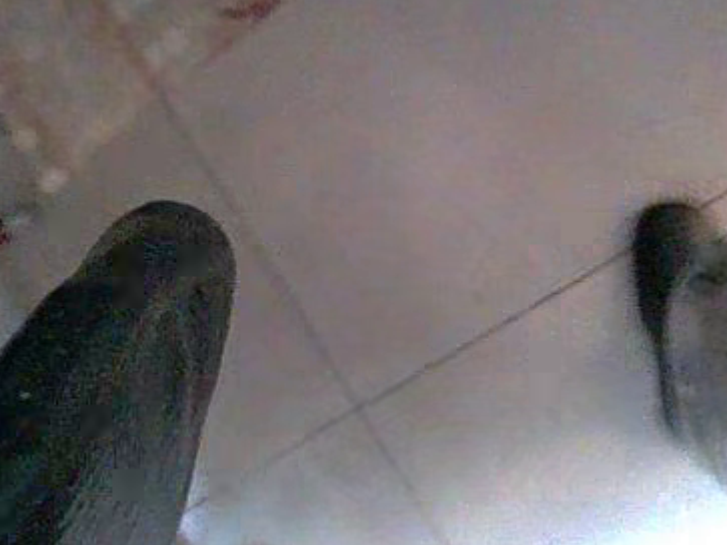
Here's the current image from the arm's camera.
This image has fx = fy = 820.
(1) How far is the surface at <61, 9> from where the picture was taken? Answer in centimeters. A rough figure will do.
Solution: Roughly 71cm.
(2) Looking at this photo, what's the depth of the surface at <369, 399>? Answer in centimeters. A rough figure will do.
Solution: Roughly 69cm.
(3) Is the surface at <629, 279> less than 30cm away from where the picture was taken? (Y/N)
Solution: N.
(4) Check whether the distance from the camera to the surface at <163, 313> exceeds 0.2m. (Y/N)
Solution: N.
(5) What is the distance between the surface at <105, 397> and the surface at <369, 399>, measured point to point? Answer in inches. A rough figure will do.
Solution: Roughly 25in.
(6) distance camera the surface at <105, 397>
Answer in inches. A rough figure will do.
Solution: Roughly 3in.
